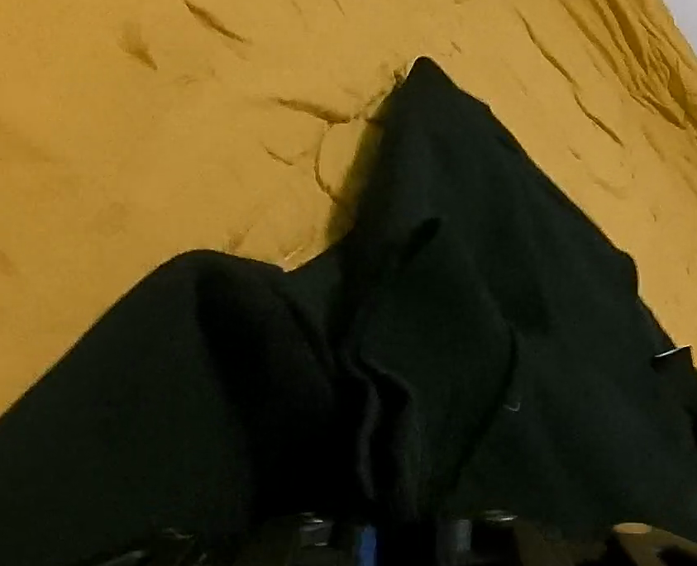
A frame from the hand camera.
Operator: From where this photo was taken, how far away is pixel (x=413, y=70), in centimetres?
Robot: 26.7 centimetres
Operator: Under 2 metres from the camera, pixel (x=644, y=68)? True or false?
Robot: True
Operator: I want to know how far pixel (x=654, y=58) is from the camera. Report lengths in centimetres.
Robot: 115.7 centimetres
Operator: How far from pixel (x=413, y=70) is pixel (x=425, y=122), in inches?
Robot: 1.5 inches
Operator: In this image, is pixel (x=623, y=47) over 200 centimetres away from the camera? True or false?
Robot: False
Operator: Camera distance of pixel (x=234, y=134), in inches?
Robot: 6.6 inches
